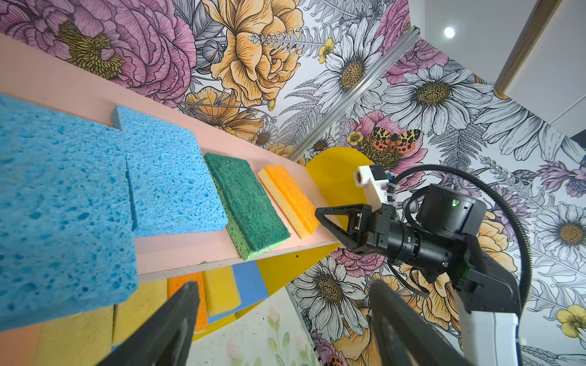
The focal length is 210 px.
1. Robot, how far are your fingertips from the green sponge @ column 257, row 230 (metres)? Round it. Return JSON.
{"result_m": 0.12}
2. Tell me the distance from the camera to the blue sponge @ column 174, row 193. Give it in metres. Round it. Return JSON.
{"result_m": 0.17}
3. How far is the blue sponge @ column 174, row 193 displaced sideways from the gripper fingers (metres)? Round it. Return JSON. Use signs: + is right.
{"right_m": -0.09}
